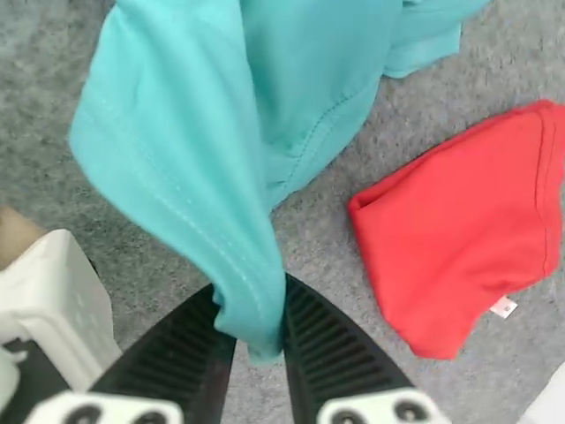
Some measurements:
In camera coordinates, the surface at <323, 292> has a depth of 26.7 centimeters.
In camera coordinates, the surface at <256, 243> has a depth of 10.8 centimeters.
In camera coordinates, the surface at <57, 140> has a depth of 17.8 centimeters.
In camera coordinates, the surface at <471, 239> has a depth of 26.4 centimeters.
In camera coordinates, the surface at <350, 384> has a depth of 8.4 centimeters.
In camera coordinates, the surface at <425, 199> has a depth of 24.7 centimeters.
